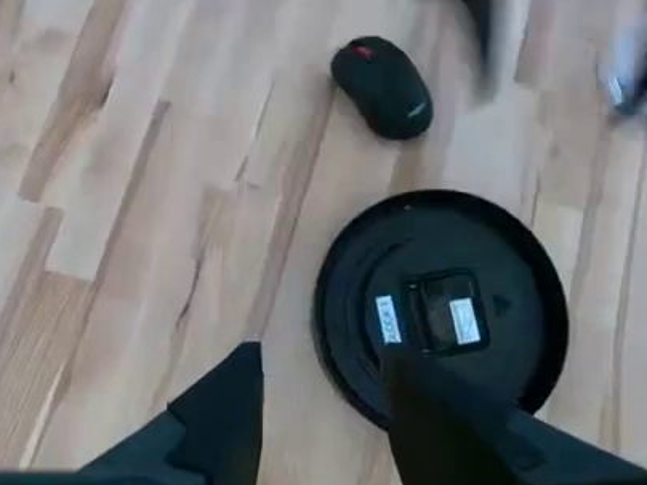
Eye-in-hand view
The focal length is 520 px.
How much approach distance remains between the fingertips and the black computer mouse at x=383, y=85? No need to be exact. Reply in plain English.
Measured along the approach axis, the fingertips are short of the black computer mouse at x=383, y=85 by 38 cm.

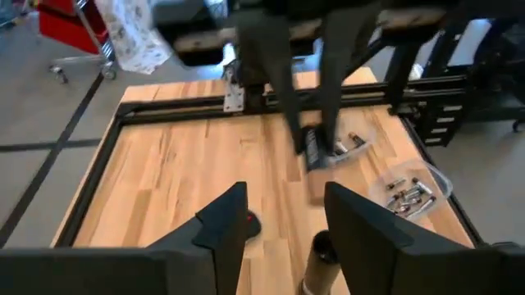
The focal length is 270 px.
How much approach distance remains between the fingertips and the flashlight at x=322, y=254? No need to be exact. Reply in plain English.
Measured along the approach axis, the fingertips are short of the flashlight at x=322, y=254 by 13 cm.

